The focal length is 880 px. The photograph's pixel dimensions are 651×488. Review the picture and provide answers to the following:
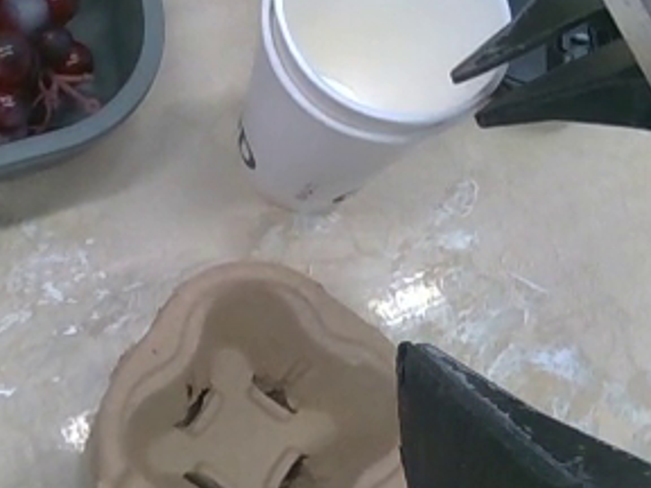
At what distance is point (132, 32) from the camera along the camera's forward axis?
0.37 metres

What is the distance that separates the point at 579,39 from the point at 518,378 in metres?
0.18

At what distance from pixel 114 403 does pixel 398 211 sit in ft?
0.62

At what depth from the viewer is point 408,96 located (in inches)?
13.26

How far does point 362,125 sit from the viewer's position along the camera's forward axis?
30.7cm

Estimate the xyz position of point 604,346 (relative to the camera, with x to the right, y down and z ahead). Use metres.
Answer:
(0.130, 0.048, 0.440)

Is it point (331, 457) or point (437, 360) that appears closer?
point (437, 360)

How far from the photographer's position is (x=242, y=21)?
44.0cm

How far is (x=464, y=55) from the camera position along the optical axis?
0.33m

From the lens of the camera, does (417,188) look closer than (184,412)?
No

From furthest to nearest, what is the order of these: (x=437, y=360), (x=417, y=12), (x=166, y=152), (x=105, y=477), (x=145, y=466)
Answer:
(x=166, y=152), (x=417, y=12), (x=145, y=466), (x=105, y=477), (x=437, y=360)

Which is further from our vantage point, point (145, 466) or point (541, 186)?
point (541, 186)

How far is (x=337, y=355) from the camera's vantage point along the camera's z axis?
32.3cm

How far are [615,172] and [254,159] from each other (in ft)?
0.66

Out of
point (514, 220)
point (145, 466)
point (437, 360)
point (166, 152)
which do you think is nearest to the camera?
point (437, 360)

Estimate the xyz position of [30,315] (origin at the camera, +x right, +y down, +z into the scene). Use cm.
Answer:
(-12.6, 3.1, 36.4)

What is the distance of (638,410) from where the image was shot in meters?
0.43

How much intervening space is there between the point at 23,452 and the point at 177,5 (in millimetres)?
227

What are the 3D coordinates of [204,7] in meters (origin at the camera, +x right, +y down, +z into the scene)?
(-0.061, -0.119, 0.436)

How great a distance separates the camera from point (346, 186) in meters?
0.38

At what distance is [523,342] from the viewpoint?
0.43 meters

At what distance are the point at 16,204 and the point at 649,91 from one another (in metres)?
0.26

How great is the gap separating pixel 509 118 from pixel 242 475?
16.2cm
